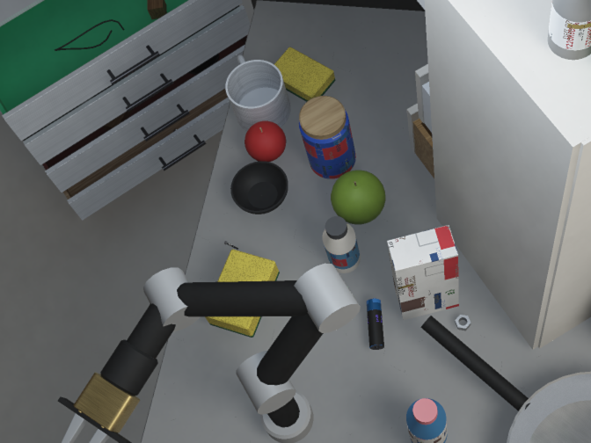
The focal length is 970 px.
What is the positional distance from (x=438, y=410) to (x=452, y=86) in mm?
417

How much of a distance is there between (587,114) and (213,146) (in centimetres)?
165.3

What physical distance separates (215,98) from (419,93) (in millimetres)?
1145

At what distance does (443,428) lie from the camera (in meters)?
1.22

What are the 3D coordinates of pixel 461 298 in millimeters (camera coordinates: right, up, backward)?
(237, -110, -1375)

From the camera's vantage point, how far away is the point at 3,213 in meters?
2.44

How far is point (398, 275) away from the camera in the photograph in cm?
123.0

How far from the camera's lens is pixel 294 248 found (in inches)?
57.15

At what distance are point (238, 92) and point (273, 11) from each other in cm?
18.5

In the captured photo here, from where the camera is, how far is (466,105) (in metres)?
1.04

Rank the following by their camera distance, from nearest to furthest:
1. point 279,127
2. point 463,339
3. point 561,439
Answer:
point 561,439 < point 463,339 < point 279,127

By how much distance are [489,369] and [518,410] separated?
0.209 ft

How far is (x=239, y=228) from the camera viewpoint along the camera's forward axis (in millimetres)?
1480

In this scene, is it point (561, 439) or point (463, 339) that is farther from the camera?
point (463, 339)

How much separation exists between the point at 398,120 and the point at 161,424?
587 mm

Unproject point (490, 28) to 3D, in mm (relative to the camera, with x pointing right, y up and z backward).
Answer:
(183, 181, -903)

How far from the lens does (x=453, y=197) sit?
1287 millimetres

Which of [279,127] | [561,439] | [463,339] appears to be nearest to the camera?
[561,439]

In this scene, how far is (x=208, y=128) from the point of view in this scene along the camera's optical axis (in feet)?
7.49

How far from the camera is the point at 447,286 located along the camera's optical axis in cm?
129.5

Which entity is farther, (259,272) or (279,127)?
(279,127)

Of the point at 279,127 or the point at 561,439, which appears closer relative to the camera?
the point at 561,439

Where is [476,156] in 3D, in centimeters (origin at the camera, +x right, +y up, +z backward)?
(20.7, 7.4, -110.3)
